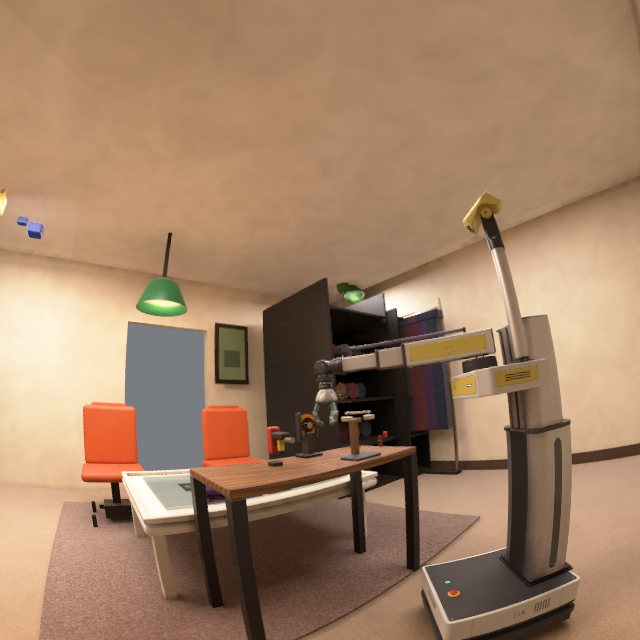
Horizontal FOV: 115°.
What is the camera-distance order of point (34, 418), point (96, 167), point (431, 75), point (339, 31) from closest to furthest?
point (339, 31), point (431, 75), point (96, 167), point (34, 418)

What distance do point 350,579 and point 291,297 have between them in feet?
11.153

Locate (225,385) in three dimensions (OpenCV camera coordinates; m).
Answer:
(-1.396, 0.968, 4.520)

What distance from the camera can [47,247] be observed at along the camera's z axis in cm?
297.4

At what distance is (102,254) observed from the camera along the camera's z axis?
11.251 ft

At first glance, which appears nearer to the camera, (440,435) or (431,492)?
(431,492)

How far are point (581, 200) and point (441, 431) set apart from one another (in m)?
3.549

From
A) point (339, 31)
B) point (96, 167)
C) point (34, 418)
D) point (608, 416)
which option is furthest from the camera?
point (34, 418)

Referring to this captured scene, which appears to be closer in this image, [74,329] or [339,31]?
[339,31]

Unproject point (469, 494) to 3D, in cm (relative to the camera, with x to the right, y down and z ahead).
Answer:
(149.2, 174.1, 262.2)

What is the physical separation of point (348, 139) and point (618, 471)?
3859 millimetres

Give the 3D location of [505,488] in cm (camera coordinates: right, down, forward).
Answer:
(185.7, 168.7, 251.8)

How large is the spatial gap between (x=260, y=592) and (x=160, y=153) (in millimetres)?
3074

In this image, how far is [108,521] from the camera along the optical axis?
2.006m

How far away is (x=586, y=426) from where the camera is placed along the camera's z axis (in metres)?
2.523

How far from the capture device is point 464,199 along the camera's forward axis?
299.2 centimetres

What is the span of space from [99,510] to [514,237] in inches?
222.27

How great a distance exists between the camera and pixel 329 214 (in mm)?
3239

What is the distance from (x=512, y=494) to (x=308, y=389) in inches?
113.23

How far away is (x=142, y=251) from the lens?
11.610 feet

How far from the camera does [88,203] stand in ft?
8.029

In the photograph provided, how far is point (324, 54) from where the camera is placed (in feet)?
4.776

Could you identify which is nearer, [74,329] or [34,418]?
[34,418]
